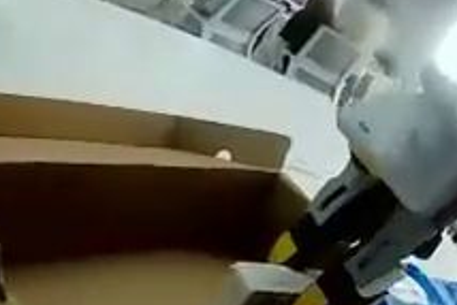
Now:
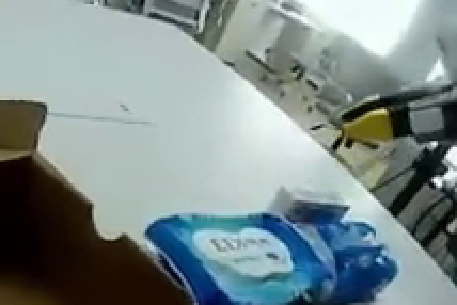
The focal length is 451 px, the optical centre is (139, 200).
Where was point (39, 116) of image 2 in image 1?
[285, 145]
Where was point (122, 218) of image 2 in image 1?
hidden
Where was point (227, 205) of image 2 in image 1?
hidden
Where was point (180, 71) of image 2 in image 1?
[335, 139]
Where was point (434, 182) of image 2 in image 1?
out of view
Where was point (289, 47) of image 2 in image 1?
hidden
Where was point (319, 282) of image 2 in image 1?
out of view
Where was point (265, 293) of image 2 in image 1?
out of view
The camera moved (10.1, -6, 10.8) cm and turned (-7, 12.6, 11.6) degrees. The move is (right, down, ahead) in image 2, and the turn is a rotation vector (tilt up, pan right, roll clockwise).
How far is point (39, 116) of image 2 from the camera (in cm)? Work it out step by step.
Match in image 1: (285, 145)
Lens distortion: too large to triangulate
Depth ≈ 31.6 cm
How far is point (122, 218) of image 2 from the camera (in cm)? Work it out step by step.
Match in image 1: hidden, so can't triangulate
Depth ≈ 44.2 cm
